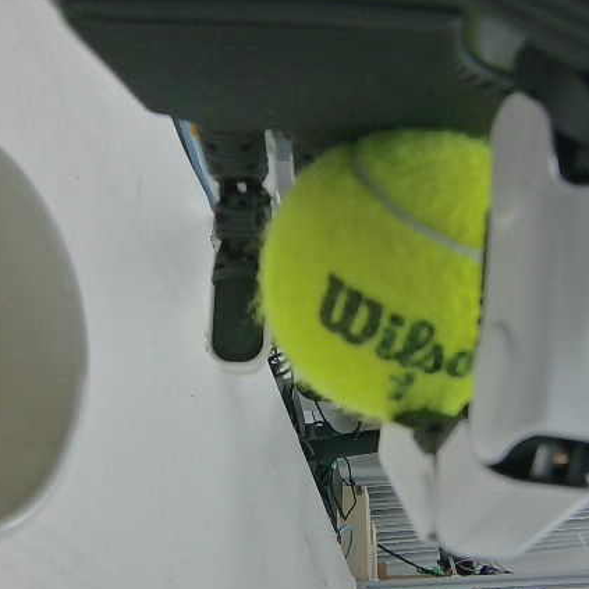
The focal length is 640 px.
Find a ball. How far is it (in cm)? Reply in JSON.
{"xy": [380, 273], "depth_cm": 10.5}
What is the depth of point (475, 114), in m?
0.10
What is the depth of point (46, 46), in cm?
36.3
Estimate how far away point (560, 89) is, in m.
0.07
